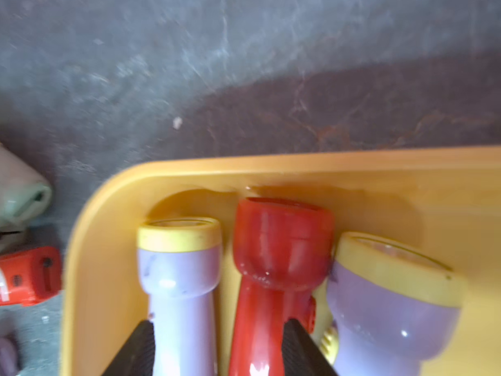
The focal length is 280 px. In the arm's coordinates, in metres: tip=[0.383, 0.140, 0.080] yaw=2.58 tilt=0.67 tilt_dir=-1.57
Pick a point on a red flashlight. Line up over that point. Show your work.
Red flashlight: at (283, 236)
Going straight down, the gripper lands at: (244, 306)
Error right in the picture ~ 0.019 m
Error up in the picture ~ 0.031 m
Picture right, in the arm's axes = (cos(yaw), sin(yaw)) = (cos(2.58), sin(2.58)) = (-0.846, 0.533)
Picture up, in the arm's axes = (-sin(yaw), cos(yaw)) = (-0.533, -0.846)
Move = error right * picture right + error up * picture up = 0.019 * (-0.846, 0.533) + 0.031 * (-0.533, -0.846) = (-0.033, -0.016) m
New position = tip + move = (0.383, 0.140) + (-0.033, -0.016) = (0.350, 0.124) m
Length of the move = sqrt((-0.033)**2 + (-0.016)**2) = 0.037 m
Lined up before moving (within 0.02 m)? 0.037 >= 0.02, so no
